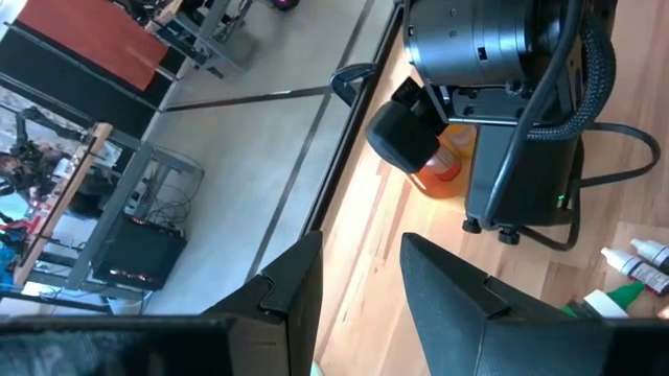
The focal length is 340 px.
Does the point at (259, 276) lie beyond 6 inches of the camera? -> no
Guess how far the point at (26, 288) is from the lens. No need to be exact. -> The point at (26, 288) sits about 264 centimetres away.
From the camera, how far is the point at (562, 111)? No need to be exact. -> Estimated at 16 centimetres.
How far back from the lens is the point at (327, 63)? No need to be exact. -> Looks like 267 centimetres.
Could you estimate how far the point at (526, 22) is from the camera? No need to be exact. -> Roughly 13 centimetres from the viewpoint.
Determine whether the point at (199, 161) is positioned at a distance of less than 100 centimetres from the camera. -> no
